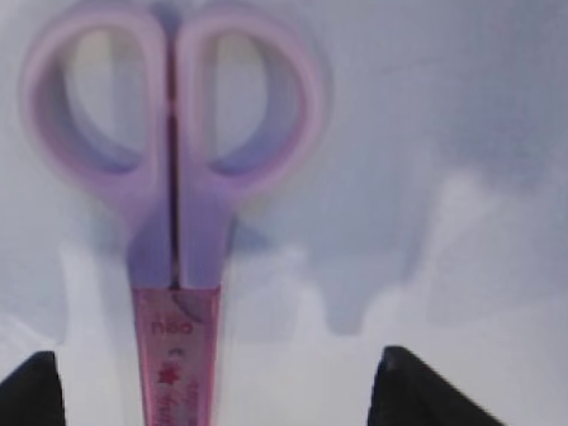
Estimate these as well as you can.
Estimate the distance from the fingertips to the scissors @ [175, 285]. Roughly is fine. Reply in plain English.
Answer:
Approximately 18 mm.
